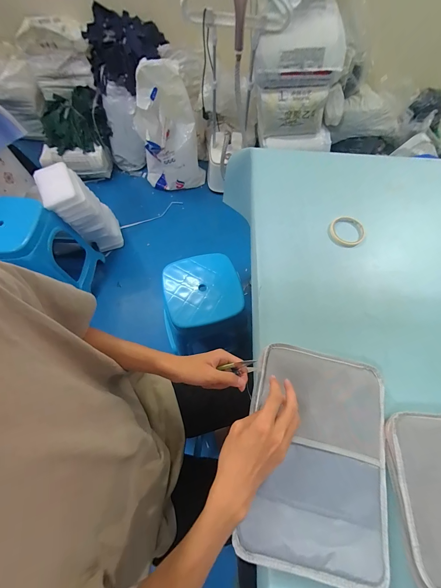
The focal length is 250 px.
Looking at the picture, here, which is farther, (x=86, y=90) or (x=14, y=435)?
(x=86, y=90)

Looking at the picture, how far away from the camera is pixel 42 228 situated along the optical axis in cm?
106.7

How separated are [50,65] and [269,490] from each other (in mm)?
2274

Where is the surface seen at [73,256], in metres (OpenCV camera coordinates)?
(-0.869, -0.224, 1.473)

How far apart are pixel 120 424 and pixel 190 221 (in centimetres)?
128.7

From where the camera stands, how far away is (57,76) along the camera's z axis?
5.036 ft

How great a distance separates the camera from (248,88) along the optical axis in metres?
1.283

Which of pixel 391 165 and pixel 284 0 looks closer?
pixel 391 165

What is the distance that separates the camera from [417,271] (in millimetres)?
589

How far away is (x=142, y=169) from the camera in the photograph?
176.9cm

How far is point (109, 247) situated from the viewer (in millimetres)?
1467

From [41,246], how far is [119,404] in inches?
38.19

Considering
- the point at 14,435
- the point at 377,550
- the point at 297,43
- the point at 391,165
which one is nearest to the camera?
the point at 14,435

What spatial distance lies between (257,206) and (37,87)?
195.1 cm

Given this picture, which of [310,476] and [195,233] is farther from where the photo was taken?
[195,233]

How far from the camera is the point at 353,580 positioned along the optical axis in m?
0.338

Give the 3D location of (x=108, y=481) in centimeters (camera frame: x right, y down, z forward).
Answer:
(-18.1, 30.3, 39.9)

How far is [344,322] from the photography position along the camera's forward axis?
556 millimetres

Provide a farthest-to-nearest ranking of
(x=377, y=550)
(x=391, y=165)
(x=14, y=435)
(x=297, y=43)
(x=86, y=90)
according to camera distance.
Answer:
1. (x=86, y=90)
2. (x=297, y=43)
3. (x=391, y=165)
4. (x=377, y=550)
5. (x=14, y=435)

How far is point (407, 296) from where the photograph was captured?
1.864ft

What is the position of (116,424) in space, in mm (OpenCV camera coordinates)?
(-165, 208, 394)

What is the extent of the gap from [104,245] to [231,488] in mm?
1417

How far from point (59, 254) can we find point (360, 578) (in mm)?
1698
